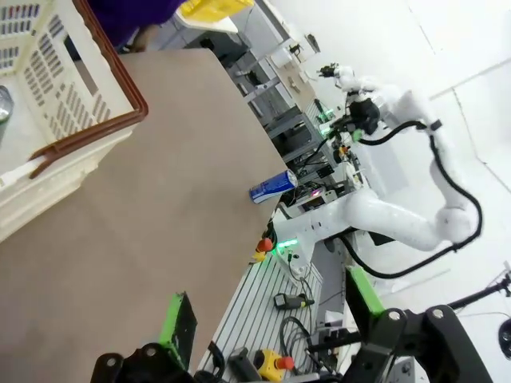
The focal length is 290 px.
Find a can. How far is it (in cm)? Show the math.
Pixel: (273, 186)
Edge pixels: (250, 199), (295, 176)
Apparent size = √((295 − 250)² + (199 − 176)²) = 51 px
Physical size ≈ 14.0 cm
Depth = focal length × physical size ÷ apparent size = 290 × 14.0 ÷ 51 = 79.6 cm
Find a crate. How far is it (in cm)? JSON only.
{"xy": [73, 96], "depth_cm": 30.5}
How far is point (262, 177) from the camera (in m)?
0.91
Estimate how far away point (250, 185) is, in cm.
82.3
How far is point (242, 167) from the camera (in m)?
0.82
